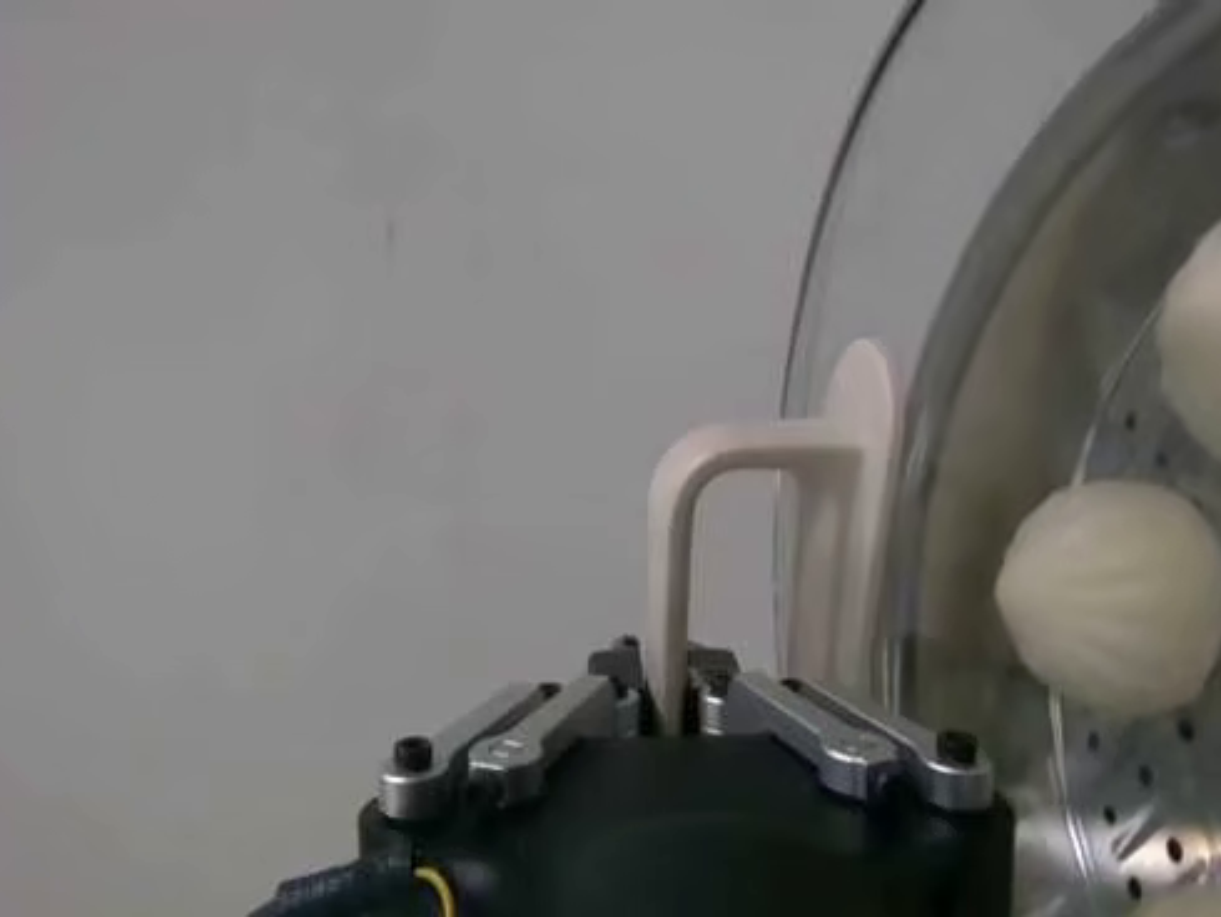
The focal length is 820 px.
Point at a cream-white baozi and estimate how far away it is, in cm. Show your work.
Position in the image: (1115, 584)
Endpoints: (1067, 693), (1167, 492)
Size in pixels = √((1167 − 1067)² + (693 − 492)²) = 225 px
True size ≈ 7.1 cm
Distance from the camera = focal length × true size ÷ size in pixels = 820 × 7.1 ÷ 225 = 25.9 cm
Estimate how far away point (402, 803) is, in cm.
14.7
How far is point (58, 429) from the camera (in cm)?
43.7
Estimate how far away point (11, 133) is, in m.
0.41
